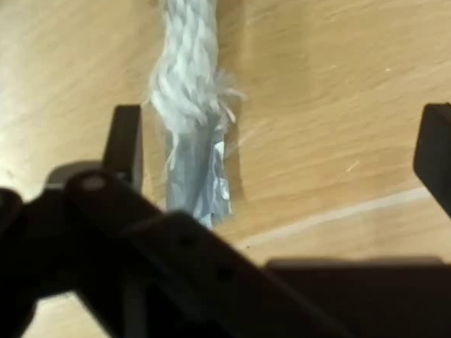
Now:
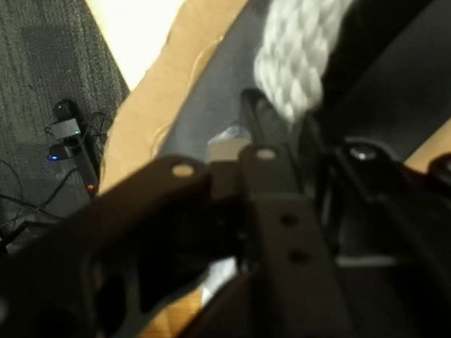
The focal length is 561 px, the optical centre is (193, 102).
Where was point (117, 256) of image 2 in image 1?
on the gripper
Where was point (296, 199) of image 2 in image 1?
on the gripper
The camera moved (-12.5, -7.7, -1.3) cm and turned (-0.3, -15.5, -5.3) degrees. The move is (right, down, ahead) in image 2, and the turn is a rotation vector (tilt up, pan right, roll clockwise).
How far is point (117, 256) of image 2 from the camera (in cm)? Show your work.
In image 1: it moves with the camera, so can't triangulate
Estimated depth ≈ 10.4 cm
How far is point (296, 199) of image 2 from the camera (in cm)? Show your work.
In image 1: it moves with the camera, so can't triangulate
Estimated depth ≈ 10.7 cm
